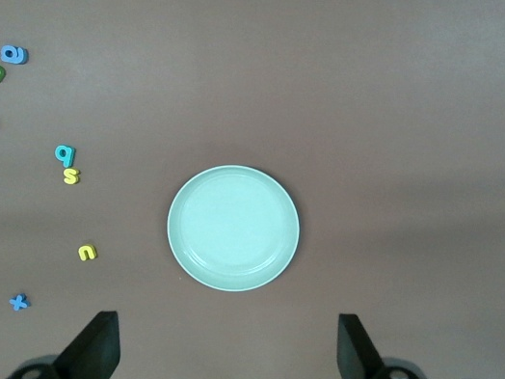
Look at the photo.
Prompt: What's the distance from my viewpoint to the green plate?
Response: 58.1 centimeters

Prompt: The green plate less wide than 36 centimeters?
Response: yes

